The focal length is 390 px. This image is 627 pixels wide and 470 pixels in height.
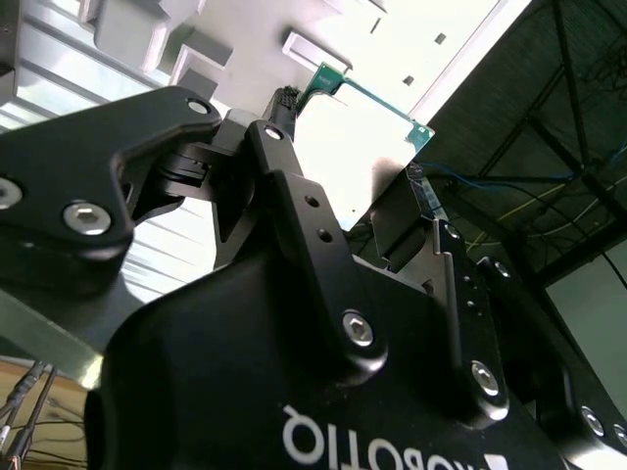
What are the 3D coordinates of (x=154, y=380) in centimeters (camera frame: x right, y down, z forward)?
(-2.2, 2.1, 5.4)

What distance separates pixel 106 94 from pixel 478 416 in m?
0.369

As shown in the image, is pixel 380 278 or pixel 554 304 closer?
pixel 380 278

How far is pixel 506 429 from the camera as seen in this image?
0.267 ft

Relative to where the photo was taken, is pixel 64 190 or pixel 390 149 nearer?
pixel 64 190

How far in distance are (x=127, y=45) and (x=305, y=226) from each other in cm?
15.9

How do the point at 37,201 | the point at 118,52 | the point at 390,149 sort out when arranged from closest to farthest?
the point at 37,201, the point at 390,149, the point at 118,52

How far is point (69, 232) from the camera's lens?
0.195ft

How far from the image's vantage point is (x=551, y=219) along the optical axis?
146.2 centimetres

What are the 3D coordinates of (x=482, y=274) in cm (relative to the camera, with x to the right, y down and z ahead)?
(5.5, 1.3, 12.4)

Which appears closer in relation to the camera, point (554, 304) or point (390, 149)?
point (390, 149)

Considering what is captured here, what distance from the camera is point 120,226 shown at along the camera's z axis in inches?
2.55

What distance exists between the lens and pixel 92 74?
32.5 cm

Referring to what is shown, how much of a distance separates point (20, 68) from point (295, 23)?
0.774ft

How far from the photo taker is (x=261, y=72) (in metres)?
0.327

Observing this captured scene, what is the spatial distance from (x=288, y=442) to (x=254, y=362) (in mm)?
13

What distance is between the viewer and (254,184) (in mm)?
100

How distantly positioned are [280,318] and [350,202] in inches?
3.61

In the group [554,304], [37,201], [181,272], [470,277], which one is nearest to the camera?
[37,201]

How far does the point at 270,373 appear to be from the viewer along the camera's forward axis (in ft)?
0.208

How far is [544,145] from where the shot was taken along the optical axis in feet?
4.088

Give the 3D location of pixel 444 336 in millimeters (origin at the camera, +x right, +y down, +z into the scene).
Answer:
(30, 23, 87)

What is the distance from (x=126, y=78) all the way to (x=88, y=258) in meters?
0.320
